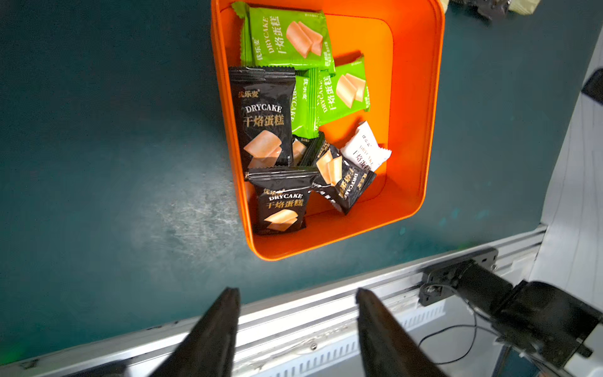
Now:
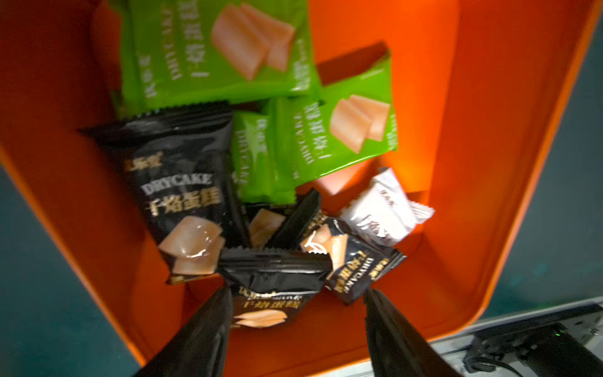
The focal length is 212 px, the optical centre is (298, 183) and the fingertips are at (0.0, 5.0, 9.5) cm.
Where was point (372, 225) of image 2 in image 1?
[359, 158]
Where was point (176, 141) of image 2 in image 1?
[267, 86]
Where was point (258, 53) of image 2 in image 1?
[307, 45]
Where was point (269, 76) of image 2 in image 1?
[313, 57]
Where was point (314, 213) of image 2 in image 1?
[322, 143]
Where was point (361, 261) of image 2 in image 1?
[351, 176]
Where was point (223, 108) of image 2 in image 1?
[291, 70]
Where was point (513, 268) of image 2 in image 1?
[439, 212]
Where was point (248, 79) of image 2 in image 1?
[304, 57]
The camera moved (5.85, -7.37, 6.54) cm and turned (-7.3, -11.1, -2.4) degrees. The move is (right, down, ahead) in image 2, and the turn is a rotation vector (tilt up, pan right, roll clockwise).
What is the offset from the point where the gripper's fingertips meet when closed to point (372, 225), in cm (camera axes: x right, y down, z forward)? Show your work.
Match in image 1: (359, 158)
Lens distortion: small
With the camera's turn undone = (359, 158) rotated by (7.3, 11.1, 2.4) degrees = (411, 131)
Parallax in y = 131 − 225 = -94 px
Pixels from centre = 131 − 183 = -52 px
Depth = (focal length × move down − pixels from centre × move ahead) / parallax = (212 × (-7.37) − (-52) × 6.54) / (-94) = (-1562.44 − (-340.08)) / (-94) = -1222.36 / (-94) = 13.0 cm
Right of the camera ≈ 4.6 cm
Down from the camera ≈ 2.4 cm
From the fingertips = (right, down, depth) − fingertips = (4.6, 2.4, 13.0) − (0.0, 5.0, 9.5) = (4.6, -2.6, 3.5) cm
Is that point where the fingertips would close? no
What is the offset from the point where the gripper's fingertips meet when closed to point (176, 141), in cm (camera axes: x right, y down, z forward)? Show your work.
Match in image 1: (267, 86)
Lens distortion: small
With the camera's turn undone = (267, 86) rotated by (7.3, 11.1, 2.4) degrees = (313, 52)
Parallax in x = 313 − 176 = 137 px
Pixels from centre = 313 − 298 = 15 px
Depth = (focal length × move right − pixels from centre × move ahead) / parallax = (212 × 5.85 − 15 × 6.54) / 137 = (1240.2 − 98.1) / 137 = 1142.1 / 137 = 8.3 cm
Right of the camera = (x − centre x) × depth / focal length = (176 − 298) × 8.3 / 212 = -4.8 cm
Down from the camera = (y − centre y) × depth / focal length = (141 − 183) × 8.3 / 212 = -1.6 cm
From the fingertips = (right, down, depth) − fingertips = (-4.8, -1.6, 8.3) − (0.0, 5.0, 9.5) = (-4.8, -6.6, -1.2) cm
Is that point where the fingertips would close? no
